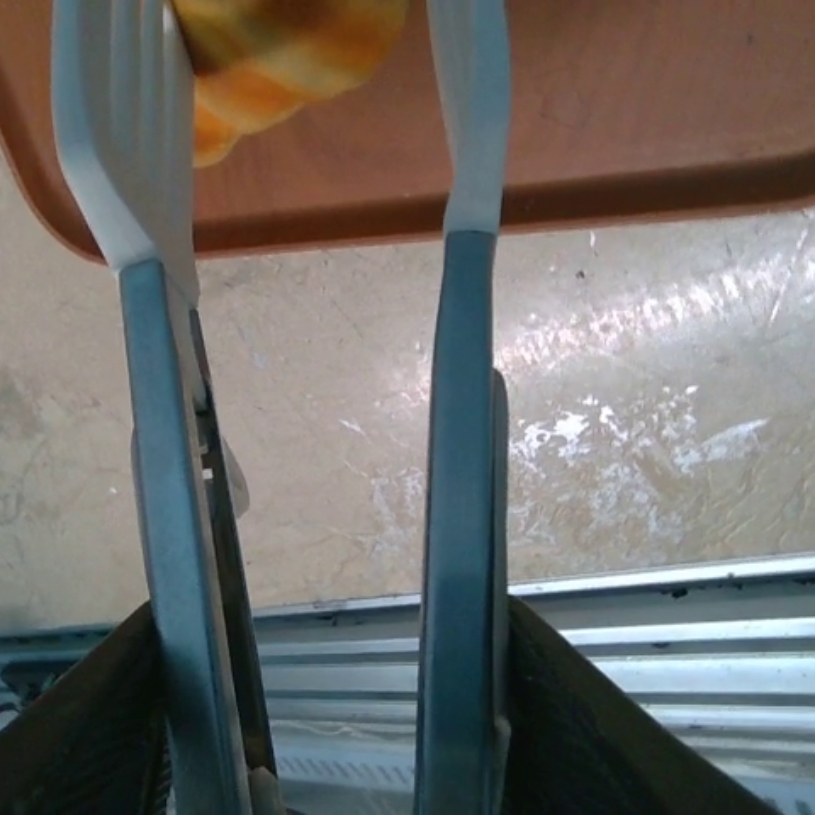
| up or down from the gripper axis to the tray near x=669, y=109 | up |
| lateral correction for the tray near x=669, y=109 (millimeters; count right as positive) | 81 |
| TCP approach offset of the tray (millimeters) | 105 |
